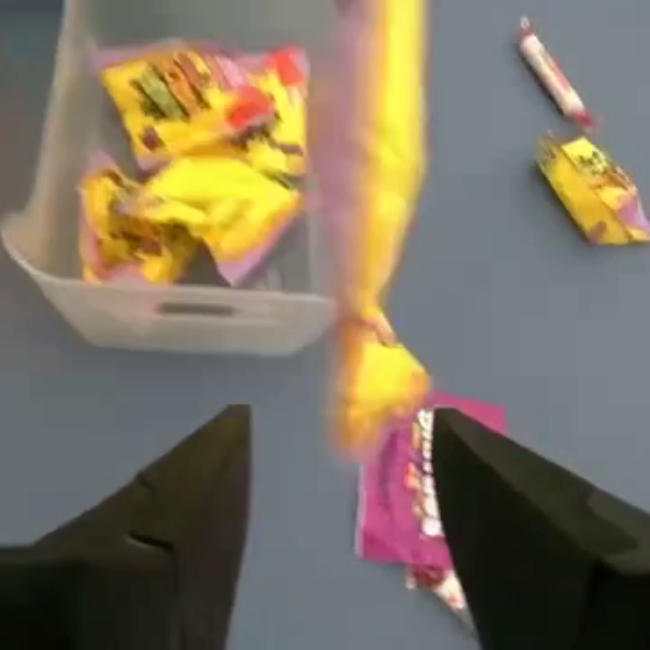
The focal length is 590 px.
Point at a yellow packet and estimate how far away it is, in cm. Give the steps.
Pixel: (591, 183)
Opposite edges: (566, 143), (629, 242)
Size in the image = √((629 − 566)² + (242 − 143)²) = 117 px
Physical size ≈ 7.0 cm
Depth = focal length × physical size / size in the image = 590 × 7.0 / 117 = 35.3 cm
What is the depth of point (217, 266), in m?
0.26
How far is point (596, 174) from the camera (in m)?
0.34
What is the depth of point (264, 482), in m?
0.26
